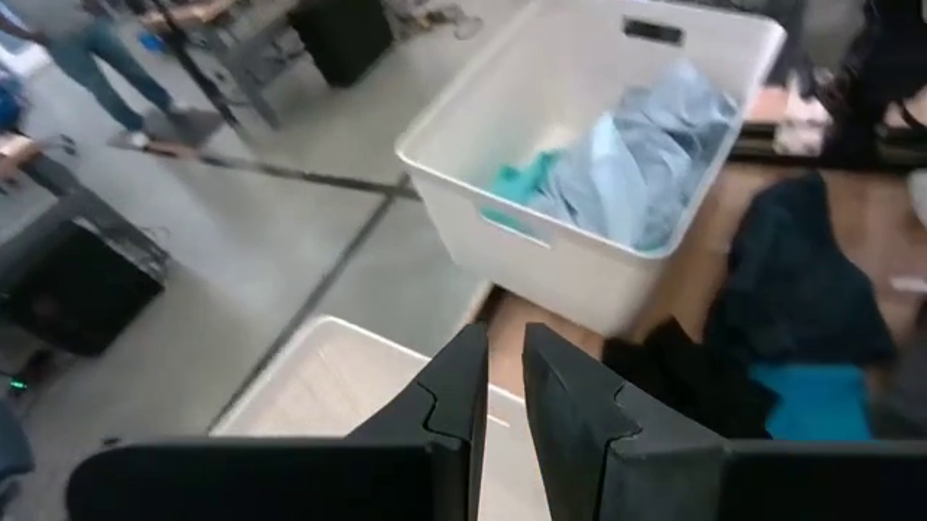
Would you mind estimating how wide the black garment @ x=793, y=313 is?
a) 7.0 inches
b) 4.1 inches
a

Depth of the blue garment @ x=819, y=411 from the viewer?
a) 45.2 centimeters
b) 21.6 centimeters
a

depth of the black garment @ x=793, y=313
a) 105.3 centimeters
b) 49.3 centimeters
b

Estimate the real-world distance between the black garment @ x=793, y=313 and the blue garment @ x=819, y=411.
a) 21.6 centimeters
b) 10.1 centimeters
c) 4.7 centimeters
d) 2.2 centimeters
b

